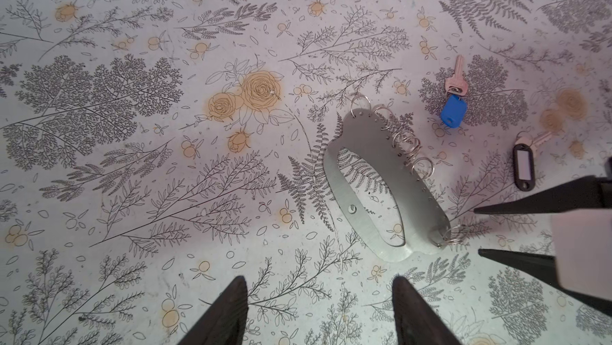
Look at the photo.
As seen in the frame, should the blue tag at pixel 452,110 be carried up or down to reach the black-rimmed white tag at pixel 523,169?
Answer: down
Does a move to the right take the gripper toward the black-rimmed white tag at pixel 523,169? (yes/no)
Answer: Yes.
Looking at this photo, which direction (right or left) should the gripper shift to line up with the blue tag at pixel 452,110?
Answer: right
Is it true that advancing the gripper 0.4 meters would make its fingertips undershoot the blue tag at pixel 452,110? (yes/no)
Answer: No.
